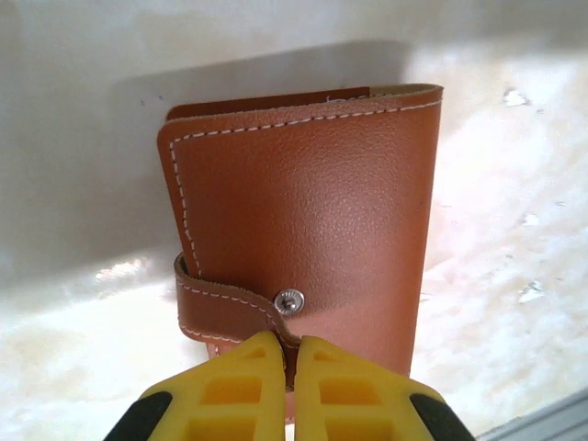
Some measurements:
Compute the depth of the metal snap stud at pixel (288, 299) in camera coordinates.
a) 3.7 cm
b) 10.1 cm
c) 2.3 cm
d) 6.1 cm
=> b) 10.1 cm
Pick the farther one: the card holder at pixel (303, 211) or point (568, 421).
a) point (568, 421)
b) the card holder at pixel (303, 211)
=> a) point (568, 421)
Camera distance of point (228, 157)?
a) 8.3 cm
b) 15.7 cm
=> a) 8.3 cm
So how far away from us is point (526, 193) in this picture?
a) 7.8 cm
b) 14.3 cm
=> b) 14.3 cm
